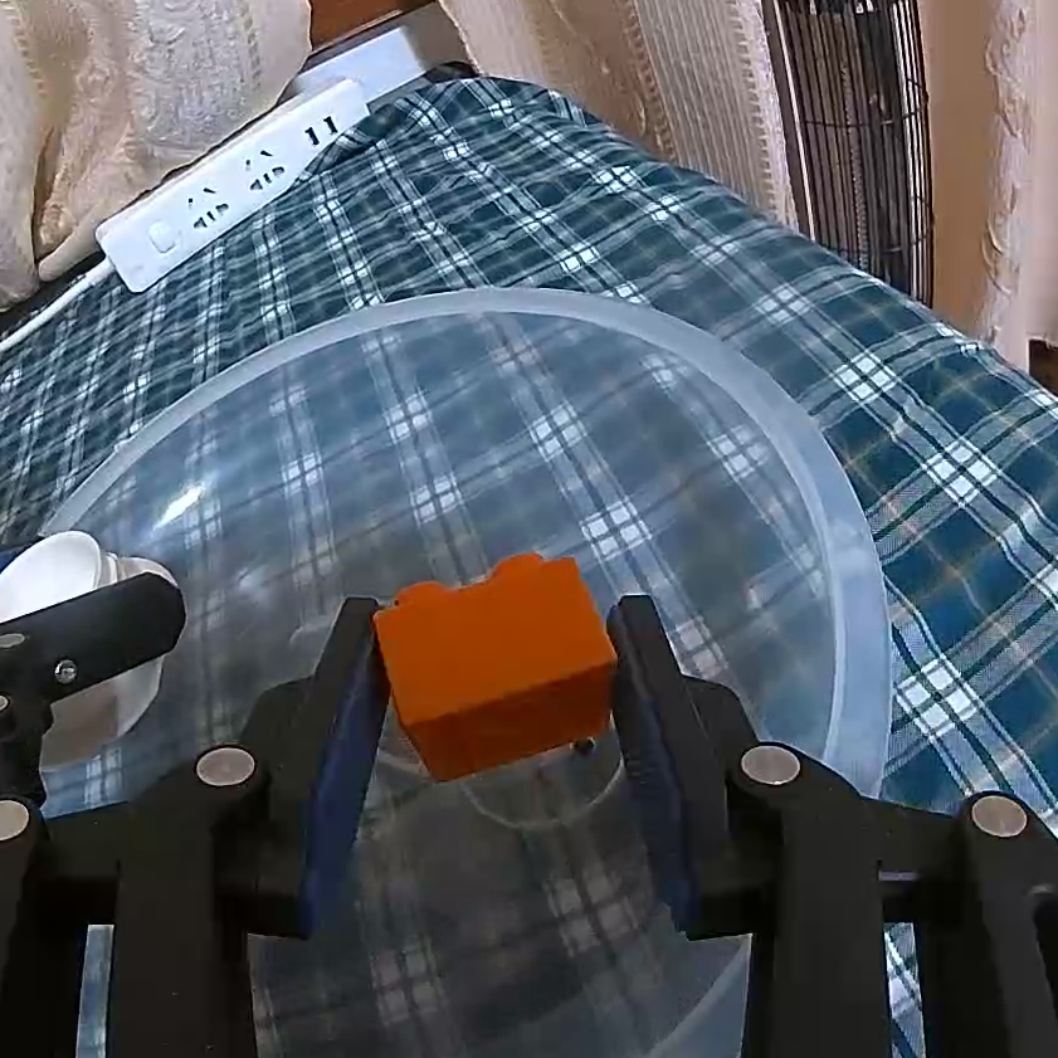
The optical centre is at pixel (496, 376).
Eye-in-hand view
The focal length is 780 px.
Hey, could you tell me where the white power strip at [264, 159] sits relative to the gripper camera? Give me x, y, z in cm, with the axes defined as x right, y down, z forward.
(-14.6, -15.7, 43.8)
